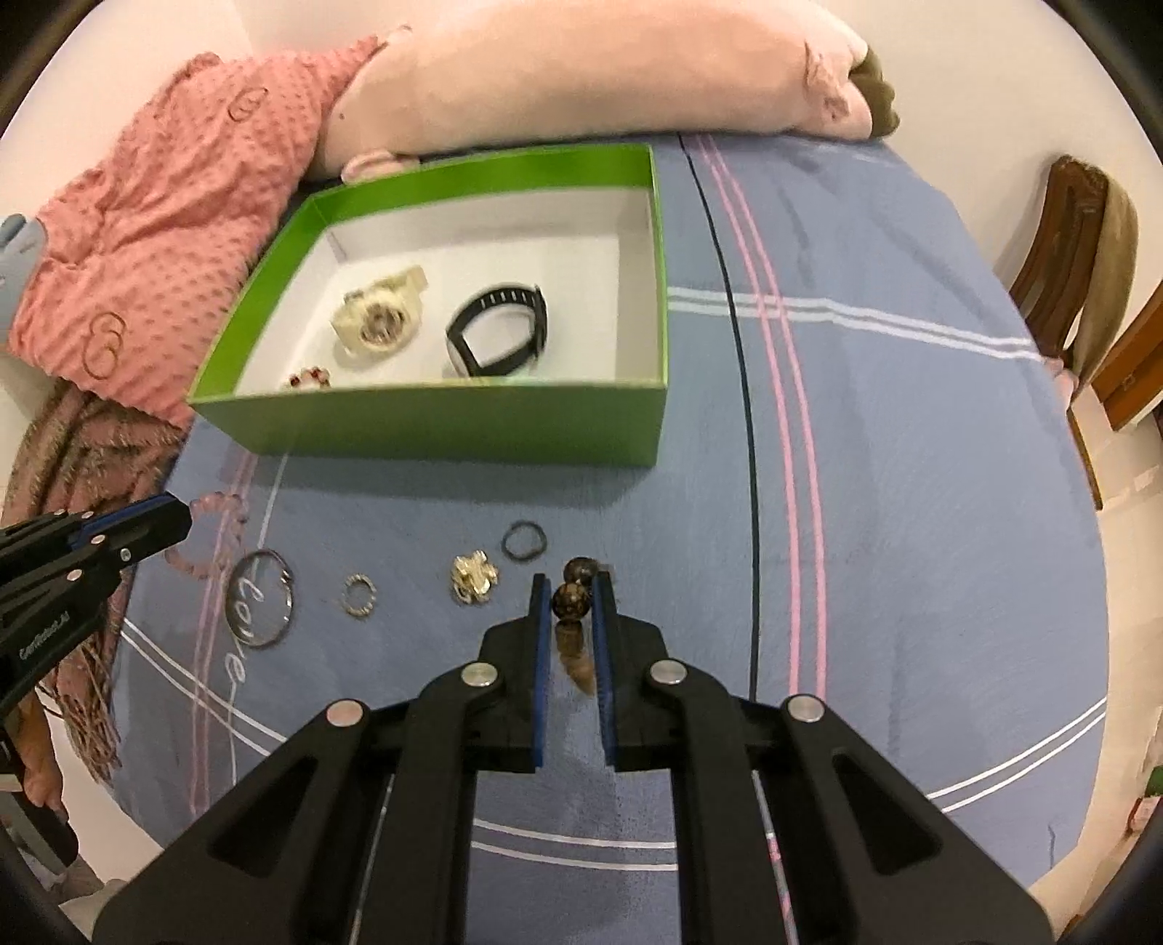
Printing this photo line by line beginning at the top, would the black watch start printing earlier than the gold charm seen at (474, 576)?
yes
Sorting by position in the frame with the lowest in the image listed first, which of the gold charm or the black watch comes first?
the gold charm
